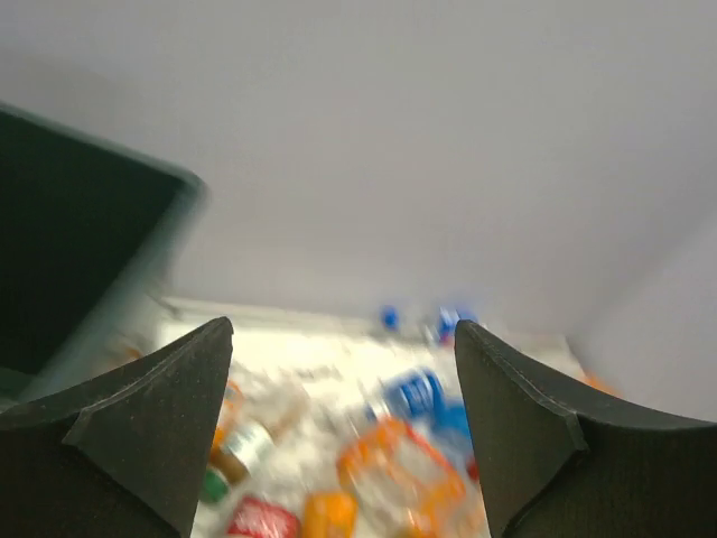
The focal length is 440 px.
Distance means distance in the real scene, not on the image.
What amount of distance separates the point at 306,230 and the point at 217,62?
0.245 metres

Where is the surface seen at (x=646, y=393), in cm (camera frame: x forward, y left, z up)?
(79.3, -52.0, -21.8)

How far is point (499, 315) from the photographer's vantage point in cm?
83.8

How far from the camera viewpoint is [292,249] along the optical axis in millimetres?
645

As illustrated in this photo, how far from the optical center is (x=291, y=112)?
0.497m

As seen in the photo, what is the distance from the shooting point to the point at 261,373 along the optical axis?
24.82 inches

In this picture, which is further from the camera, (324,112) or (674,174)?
(674,174)

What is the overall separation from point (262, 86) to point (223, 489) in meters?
0.438

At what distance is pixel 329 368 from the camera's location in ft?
2.225

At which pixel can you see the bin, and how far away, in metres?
(68, 257), 0.398 metres

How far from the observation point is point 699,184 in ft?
2.192

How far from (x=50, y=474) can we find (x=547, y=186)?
66.4 cm

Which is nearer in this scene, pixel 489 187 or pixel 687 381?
pixel 489 187

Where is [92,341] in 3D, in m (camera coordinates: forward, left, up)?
(0.218, 0.135, -0.034)

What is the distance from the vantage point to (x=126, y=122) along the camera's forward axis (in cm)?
47.7

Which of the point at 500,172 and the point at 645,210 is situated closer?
the point at 500,172

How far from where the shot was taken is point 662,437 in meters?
0.046

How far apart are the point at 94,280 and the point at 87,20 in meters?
0.242
